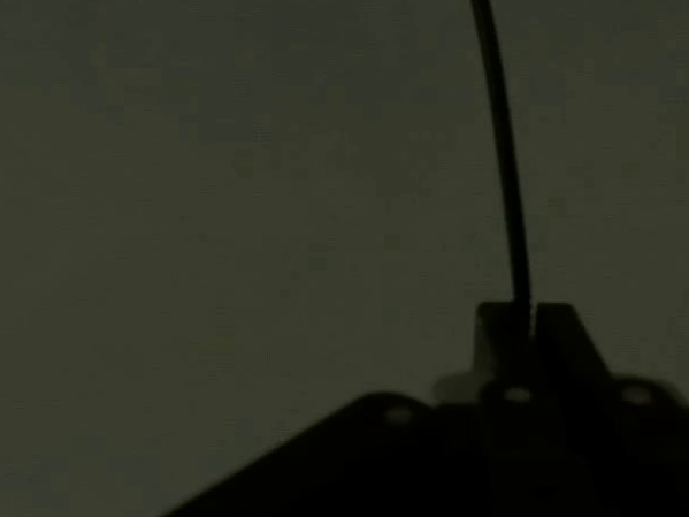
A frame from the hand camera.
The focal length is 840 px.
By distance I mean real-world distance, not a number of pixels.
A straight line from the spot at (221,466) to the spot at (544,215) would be 11.8 centimetres long.
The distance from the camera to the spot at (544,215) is 23.1 centimetres.
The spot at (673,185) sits 23.2 centimetres from the camera.
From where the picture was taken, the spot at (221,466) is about 25.0 centimetres away.
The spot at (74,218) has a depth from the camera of 21.8 centimetres.
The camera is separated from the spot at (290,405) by 24.5 centimetres.
